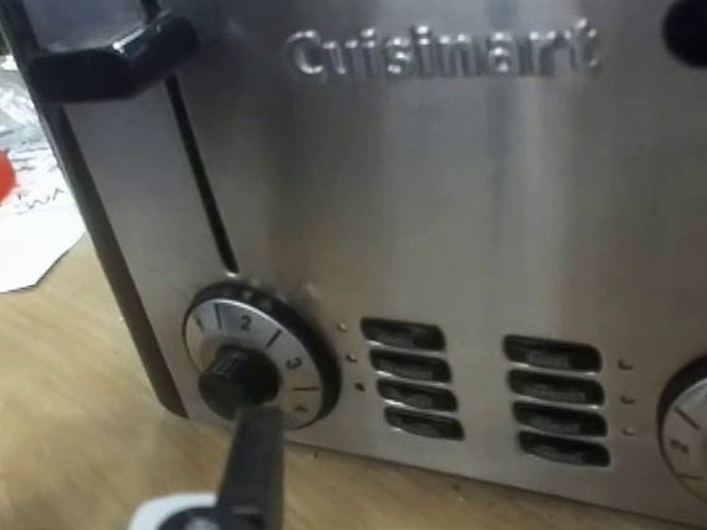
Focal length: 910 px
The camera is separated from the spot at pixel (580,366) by 206 millimeters.
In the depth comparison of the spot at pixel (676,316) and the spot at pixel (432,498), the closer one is the spot at pixel (676,316).
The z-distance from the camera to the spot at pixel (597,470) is 224 millimeters.
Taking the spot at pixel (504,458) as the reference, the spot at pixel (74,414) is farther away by 95 millimeters.
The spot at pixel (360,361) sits 240 millimeters from the camera.
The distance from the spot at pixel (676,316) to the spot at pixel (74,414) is 225 millimeters.
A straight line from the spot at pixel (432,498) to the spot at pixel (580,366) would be 78 millimeters long.
